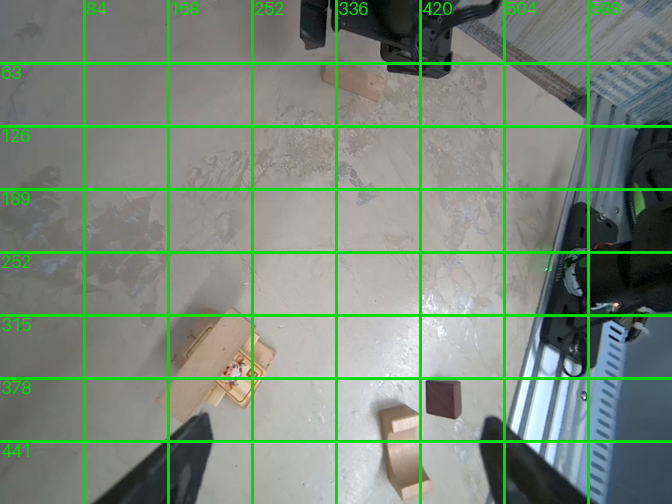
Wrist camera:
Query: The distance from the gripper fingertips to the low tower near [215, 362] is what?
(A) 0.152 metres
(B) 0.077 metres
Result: (A) 0.152 metres
